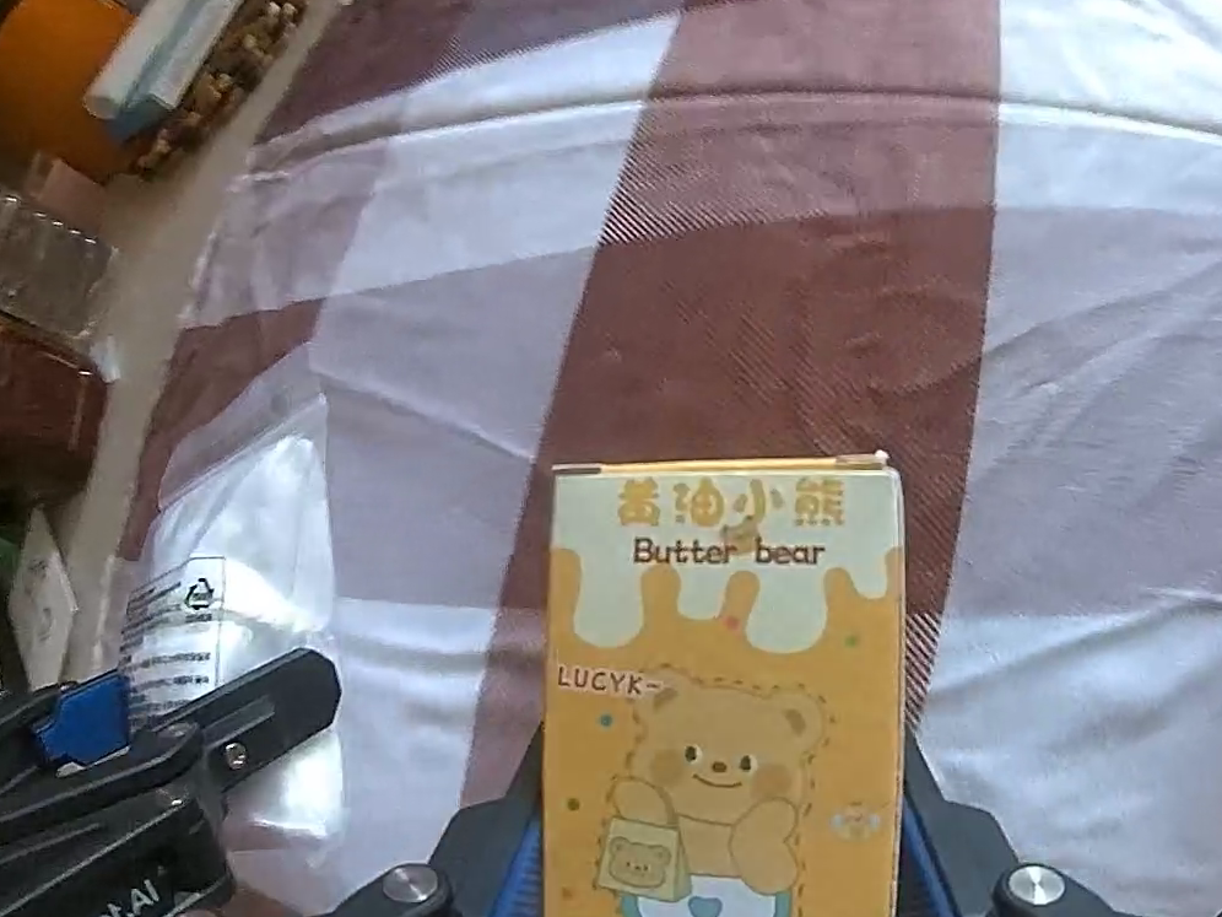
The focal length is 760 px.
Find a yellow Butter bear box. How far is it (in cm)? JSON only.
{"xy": [724, 696], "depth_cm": 9.1}
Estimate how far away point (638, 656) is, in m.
0.094
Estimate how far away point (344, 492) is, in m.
0.212
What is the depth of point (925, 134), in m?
0.180
